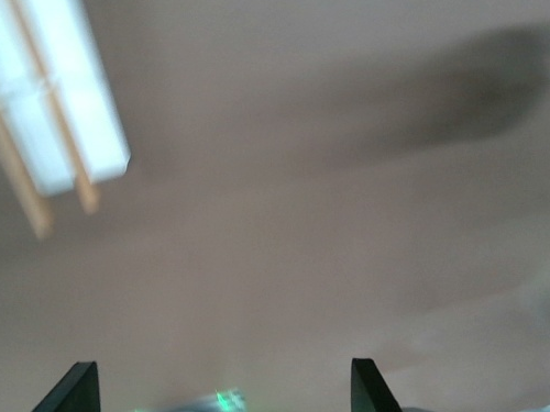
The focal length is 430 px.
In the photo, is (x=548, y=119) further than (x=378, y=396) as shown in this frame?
Yes

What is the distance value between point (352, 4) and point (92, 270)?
0.46 meters

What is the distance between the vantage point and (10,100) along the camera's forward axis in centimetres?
38.5

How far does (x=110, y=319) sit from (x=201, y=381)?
0.588 feet

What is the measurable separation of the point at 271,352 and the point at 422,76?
0.45 metres

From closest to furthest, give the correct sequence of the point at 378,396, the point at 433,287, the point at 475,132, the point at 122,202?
the point at 378,396
the point at 122,202
the point at 475,132
the point at 433,287

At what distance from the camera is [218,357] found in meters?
0.64

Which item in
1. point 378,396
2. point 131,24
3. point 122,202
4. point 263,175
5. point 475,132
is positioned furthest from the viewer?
point 475,132

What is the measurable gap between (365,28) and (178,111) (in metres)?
0.24

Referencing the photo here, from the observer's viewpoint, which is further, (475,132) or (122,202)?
(475,132)

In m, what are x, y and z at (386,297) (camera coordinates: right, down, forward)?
(0.175, 0.144, 0.679)

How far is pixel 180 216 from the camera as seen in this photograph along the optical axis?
0.54 meters

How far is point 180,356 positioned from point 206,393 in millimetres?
87

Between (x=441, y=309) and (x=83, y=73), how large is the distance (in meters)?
0.64

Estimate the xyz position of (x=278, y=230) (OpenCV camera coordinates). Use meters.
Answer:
(0.005, 0.033, 0.586)

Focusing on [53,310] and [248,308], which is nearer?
[53,310]

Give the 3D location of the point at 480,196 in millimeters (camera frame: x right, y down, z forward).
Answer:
(307, -15, 652)

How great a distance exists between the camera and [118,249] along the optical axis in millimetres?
535

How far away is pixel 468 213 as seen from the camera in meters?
0.66

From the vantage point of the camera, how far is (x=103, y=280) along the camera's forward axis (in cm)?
54.5

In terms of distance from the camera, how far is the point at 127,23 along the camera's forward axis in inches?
17.52

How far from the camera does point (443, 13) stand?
0.53 m

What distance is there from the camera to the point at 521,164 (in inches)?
25.62
